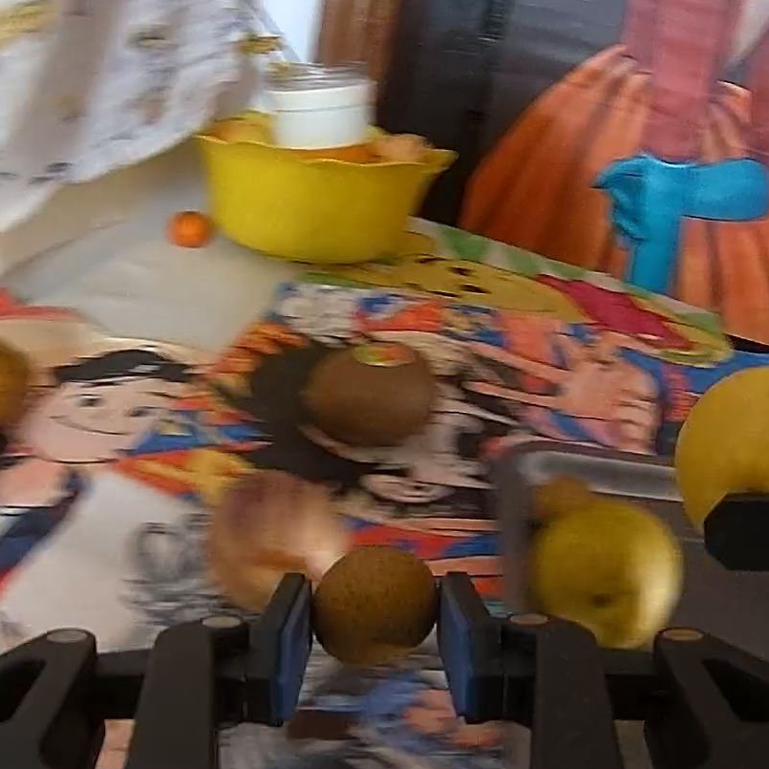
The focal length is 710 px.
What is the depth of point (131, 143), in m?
0.445
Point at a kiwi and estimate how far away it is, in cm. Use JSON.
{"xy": [370, 394], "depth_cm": 32.9}
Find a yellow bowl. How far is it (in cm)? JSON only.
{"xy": [315, 197], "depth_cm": 51.1}
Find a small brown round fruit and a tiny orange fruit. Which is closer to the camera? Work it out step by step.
Small brown round fruit: pixel (373, 603), depth ≈ 14.2 cm
Tiny orange fruit: pixel (189, 228), depth ≈ 56.2 cm
Comparison: 14.2 < 56.2
Closer: small brown round fruit
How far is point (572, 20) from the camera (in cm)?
78.0
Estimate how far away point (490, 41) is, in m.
0.814
